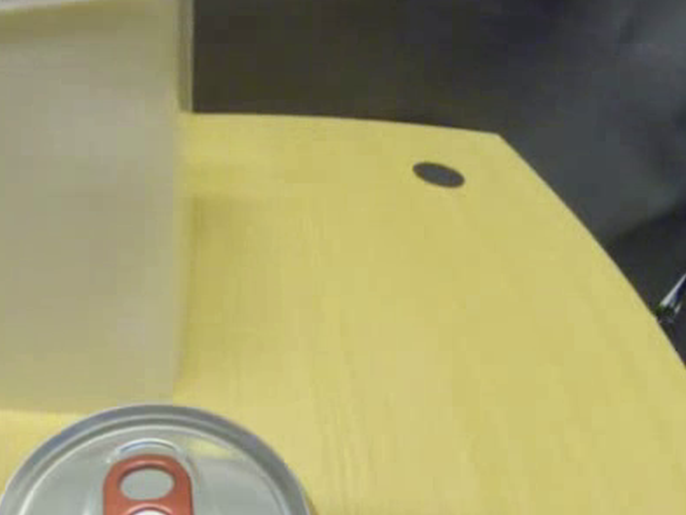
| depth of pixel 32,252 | 20 cm. |
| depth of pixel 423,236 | 47 cm. |
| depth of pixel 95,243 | 21 cm. |
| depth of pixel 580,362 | 38 cm. |
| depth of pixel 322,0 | 55 cm. |
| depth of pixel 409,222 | 49 cm. |
